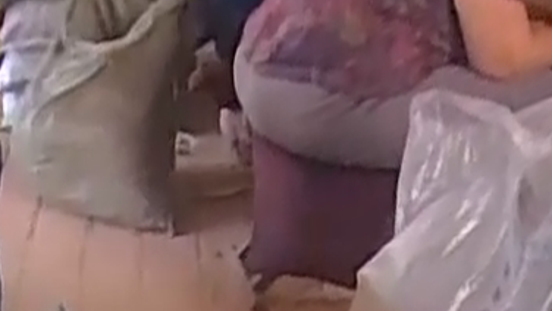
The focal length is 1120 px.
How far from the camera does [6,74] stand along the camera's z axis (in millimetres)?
2826

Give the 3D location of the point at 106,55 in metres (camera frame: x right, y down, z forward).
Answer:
(-0.357, -0.211, 2.362)

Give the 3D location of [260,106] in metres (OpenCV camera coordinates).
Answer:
(-0.027, -0.084, 1.925)

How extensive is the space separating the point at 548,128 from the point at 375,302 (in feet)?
1.181

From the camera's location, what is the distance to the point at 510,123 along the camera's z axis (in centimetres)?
161.5

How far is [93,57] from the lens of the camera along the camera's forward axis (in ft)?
7.963

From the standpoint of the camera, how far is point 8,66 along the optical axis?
2837 mm

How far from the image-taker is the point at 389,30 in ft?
6.587

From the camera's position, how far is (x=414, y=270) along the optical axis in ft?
5.104

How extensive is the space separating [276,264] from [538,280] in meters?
0.617

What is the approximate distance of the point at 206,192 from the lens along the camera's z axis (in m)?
2.590

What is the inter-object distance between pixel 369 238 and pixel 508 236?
634mm

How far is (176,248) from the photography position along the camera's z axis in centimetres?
241.3

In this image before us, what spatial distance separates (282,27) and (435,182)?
53.8 cm

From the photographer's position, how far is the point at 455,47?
2022 mm

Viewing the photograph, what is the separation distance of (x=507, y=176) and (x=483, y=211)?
0.062 metres

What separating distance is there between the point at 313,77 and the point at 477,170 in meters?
0.422

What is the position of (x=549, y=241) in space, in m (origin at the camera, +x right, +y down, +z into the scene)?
(0.388, 0.122, 1.598)
